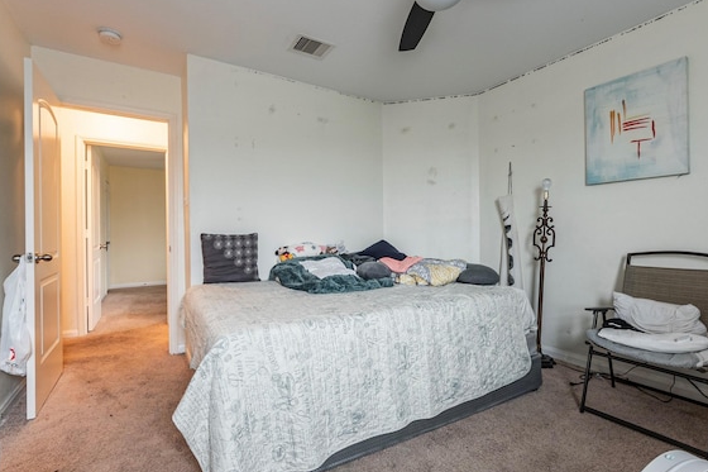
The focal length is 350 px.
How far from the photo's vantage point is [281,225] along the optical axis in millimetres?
3211

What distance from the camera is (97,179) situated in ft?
14.7

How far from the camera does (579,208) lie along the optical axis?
281cm

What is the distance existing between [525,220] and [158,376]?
10.8 feet

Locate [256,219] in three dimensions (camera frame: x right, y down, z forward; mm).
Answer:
(-865, -145, 3085)

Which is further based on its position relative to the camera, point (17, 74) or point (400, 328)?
point (17, 74)

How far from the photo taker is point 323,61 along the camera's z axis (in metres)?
2.93

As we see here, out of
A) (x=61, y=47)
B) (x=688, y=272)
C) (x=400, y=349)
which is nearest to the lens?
(x=400, y=349)

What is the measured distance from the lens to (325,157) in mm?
3503

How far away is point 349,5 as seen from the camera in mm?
2191

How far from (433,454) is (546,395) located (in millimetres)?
1069

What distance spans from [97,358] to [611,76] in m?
4.58

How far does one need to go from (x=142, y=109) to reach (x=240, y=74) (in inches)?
35.2

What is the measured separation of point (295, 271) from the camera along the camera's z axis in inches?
98.4

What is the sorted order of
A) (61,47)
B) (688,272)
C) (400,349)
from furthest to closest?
(61,47) > (688,272) > (400,349)

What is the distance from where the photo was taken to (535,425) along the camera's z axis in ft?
6.35

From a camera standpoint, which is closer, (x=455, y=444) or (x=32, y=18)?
(x=455, y=444)

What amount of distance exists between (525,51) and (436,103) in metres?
1.09

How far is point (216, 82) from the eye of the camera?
290 centimetres

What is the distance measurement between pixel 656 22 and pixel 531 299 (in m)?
2.20

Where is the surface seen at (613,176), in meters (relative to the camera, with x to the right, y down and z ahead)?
(1.89, -0.43, 2.57)

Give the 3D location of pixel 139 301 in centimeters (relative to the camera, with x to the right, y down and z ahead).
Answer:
(-321, 99, 525)
